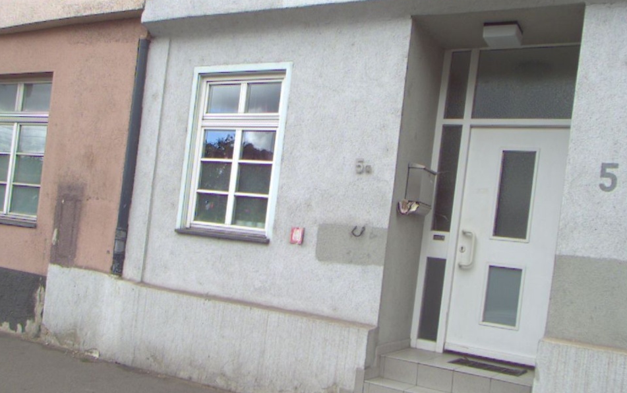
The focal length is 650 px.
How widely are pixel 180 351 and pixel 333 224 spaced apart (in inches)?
78.7

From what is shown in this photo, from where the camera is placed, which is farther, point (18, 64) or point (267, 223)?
point (18, 64)

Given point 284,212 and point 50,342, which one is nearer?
point 284,212

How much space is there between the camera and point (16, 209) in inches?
323

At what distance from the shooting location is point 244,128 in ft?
21.9

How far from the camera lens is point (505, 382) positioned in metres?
5.11

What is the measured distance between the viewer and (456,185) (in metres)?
7.60

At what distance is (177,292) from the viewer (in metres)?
6.67

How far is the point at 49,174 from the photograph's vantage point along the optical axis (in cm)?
772

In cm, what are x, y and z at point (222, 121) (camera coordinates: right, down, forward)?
(-95, -74, 682)

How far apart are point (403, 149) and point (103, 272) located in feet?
11.8

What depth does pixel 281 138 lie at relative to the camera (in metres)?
6.36

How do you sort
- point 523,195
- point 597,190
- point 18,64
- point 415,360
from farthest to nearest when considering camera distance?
point 18,64, point 523,195, point 415,360, point 597,190

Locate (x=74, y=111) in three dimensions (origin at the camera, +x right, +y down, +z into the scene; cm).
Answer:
(-282, -96, 763)

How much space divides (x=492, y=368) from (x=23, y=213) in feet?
19.4

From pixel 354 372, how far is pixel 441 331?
1.20m

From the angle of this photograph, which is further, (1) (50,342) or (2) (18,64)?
(2) (18,64)

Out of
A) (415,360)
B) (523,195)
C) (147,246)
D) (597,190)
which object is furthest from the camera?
(523,195)

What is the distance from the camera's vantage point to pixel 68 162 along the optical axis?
7588 mm

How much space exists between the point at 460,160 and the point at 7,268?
5.62 m

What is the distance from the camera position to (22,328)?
7632mm

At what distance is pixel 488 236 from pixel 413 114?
134 centimetres

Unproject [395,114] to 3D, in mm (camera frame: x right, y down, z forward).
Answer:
(703, -675, 5784)
